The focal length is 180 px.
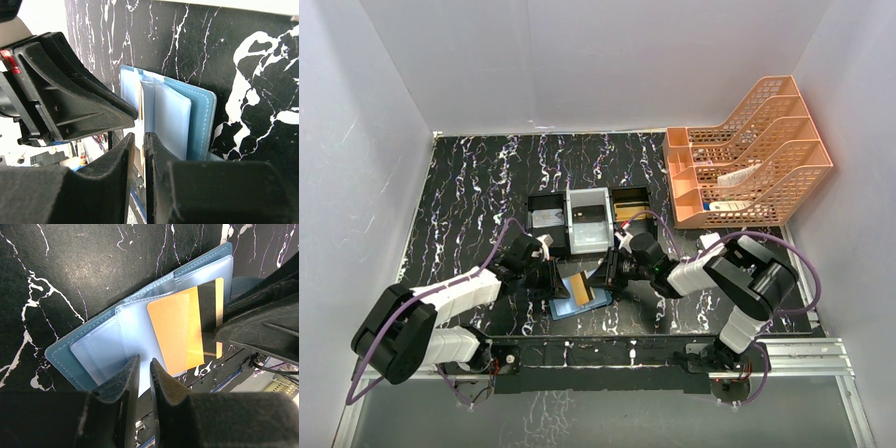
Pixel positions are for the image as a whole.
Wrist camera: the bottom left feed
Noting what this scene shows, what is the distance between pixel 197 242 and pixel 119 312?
8.1 cm

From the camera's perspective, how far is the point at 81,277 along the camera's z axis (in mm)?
98

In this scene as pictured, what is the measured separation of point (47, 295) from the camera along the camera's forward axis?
9.3cm

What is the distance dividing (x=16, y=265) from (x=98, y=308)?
0.152 ft

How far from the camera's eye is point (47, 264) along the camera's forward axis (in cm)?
8.6

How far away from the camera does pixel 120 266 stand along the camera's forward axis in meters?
0.109

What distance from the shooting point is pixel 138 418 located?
21.5 cm

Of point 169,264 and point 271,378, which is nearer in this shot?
point 169,264

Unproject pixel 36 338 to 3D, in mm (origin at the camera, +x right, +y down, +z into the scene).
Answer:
(-60, 0, 99)

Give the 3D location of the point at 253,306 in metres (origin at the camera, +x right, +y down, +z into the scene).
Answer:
(0.085, -0.025, 0.145)

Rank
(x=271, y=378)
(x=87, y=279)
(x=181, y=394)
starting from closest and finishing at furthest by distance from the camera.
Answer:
(x=181, y=394) < (x=87, y=279) < (x=271, y=378)

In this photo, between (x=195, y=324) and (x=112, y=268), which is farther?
(x=195, y=324)

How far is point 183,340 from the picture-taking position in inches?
5.95

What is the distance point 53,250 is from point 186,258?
0.307 ft

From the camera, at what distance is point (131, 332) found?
0.127m

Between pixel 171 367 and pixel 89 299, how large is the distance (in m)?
0.099

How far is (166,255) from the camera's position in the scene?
0.126 m
